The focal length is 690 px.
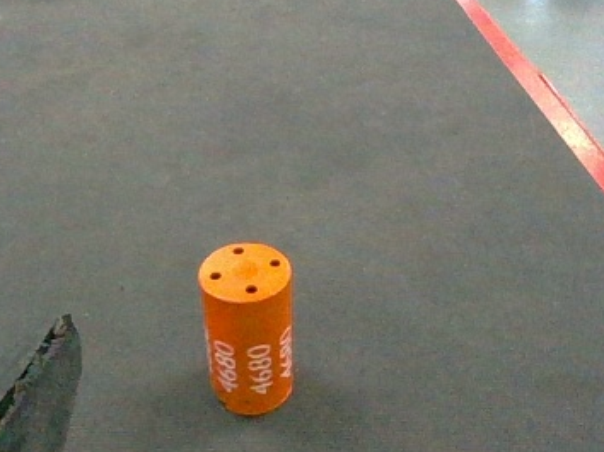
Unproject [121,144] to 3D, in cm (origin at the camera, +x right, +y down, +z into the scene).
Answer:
(-16.3, -7.4, 61.0)

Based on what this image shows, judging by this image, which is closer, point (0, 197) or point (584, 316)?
point (584, 316)

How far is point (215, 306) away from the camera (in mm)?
310

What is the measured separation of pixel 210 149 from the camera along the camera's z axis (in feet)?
1.969

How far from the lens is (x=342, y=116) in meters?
0.665

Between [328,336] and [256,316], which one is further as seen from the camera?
[328,336]

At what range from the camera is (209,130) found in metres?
0.636

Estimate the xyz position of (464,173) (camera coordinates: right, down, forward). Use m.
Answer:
(0.134, -0.044, 0.567)

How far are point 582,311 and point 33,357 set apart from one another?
392 mm

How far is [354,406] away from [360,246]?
0.148m

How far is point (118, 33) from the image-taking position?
87.5cm

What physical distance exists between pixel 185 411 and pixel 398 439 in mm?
109

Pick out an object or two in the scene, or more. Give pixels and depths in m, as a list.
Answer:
- orange cap (244, 328): 0.313 m

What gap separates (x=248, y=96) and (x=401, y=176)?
0.721 feet

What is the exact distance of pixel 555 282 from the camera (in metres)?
0.445

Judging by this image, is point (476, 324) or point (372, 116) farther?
point (372, 116)

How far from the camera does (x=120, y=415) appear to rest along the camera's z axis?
1.138 ft

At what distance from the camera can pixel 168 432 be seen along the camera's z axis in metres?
0.338
